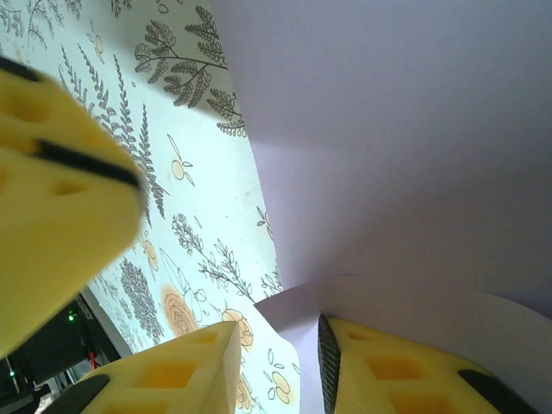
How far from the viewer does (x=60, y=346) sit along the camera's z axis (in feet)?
1.184

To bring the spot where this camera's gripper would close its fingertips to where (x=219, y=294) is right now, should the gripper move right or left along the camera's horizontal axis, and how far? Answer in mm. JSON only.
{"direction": "left", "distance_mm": 25}

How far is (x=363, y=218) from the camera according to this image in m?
0.073

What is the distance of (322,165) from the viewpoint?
0.257ft

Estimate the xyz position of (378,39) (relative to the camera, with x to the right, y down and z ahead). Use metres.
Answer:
(0.018, -0.030, 0.061)

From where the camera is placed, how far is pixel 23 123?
0.222 feet

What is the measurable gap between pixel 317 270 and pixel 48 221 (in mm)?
61

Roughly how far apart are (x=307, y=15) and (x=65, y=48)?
0.173m

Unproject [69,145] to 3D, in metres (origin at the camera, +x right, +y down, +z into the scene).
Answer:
(-0.044, -0.013, 0.070)

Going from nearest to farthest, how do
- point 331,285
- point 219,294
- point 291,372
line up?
point 331,285, point 291,372, point 219,294

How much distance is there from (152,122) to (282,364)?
104 mm

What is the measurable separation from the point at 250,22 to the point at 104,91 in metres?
0.110

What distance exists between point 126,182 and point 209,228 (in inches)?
2.13

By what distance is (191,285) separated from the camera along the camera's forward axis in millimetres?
153

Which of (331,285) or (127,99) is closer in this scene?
(331,285)

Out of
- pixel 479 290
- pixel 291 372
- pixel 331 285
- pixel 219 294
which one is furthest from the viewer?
pixel 219 294

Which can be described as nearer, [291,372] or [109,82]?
[291,372]

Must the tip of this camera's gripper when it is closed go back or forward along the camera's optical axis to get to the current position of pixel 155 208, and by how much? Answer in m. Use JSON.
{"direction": "forward", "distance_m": 0.063}

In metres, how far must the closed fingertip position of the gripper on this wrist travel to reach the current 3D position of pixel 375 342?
0.028

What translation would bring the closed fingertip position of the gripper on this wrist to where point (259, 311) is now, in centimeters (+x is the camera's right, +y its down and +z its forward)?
(-0.8, -0.1, 1.9)

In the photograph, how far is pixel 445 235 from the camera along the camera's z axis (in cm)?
6.1

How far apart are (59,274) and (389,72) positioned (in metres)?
0.074

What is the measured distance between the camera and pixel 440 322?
6.7 cm

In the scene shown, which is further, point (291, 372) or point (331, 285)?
point (291, 372)

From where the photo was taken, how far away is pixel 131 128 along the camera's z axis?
150 mm

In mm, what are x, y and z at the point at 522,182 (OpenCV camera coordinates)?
(37, -4, 51)

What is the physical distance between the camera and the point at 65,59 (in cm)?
18.8
